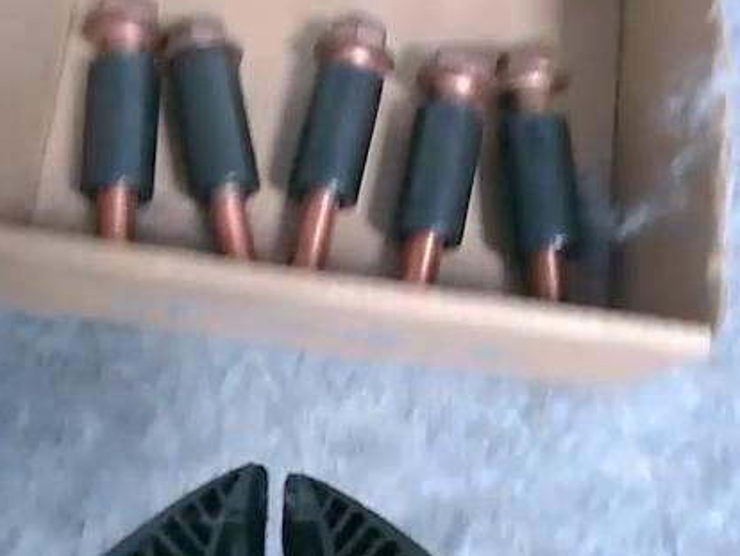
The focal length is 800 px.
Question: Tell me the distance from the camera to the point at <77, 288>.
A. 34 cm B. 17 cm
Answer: B. 17 cm

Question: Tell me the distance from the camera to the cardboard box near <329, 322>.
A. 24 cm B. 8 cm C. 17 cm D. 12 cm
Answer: C. 17 cm

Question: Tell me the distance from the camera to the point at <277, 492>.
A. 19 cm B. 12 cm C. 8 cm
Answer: A. 19 cm

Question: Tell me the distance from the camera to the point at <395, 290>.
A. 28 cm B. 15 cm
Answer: B. 15 cm

